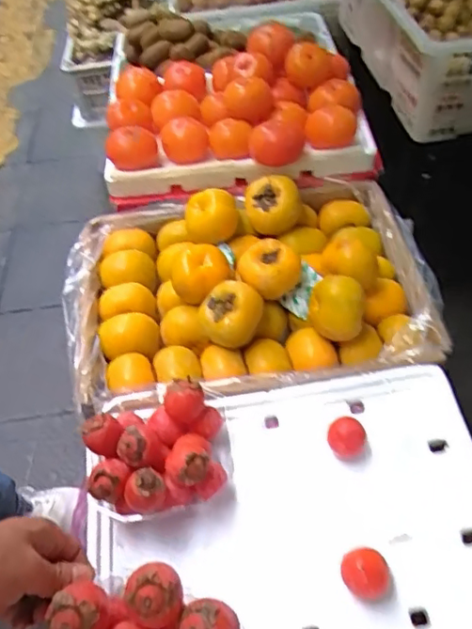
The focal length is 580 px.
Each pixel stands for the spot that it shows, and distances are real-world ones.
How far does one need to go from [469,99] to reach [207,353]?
0.503 m

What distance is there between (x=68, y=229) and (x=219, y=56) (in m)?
0.654

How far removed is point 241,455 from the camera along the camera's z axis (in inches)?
26.29

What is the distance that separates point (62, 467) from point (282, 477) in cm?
58.6

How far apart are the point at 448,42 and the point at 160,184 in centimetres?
43.6

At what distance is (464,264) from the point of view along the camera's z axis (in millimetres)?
1227

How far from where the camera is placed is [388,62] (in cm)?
86.5

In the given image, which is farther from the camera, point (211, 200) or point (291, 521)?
point (211, 200)

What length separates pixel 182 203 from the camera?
0.869 m

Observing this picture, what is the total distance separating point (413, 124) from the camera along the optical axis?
859mm

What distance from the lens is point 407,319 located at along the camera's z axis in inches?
29.76

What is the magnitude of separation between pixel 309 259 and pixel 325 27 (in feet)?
1.736

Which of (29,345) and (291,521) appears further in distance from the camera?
(29,345)

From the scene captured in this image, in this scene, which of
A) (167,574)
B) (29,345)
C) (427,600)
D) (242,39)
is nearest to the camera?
(167,574)

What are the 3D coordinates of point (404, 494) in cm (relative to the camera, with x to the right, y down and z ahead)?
(18.0, 19.2, 61.7)

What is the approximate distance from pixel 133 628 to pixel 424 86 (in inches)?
28.71

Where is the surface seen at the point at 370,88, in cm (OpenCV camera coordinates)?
(21.6, -36.1, 92.9)

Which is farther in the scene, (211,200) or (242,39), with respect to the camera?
(242,39)

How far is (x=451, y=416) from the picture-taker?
0.656m

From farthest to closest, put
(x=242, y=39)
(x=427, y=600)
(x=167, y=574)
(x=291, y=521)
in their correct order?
(x=242, y=39)
(x=291, y=521)
(x=427, y=600)
(x=167, y=574)

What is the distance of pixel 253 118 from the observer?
0.859 m

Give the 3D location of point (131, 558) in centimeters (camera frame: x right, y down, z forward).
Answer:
(-10.9, 25.4, 60.7)

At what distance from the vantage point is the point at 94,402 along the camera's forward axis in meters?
0.695
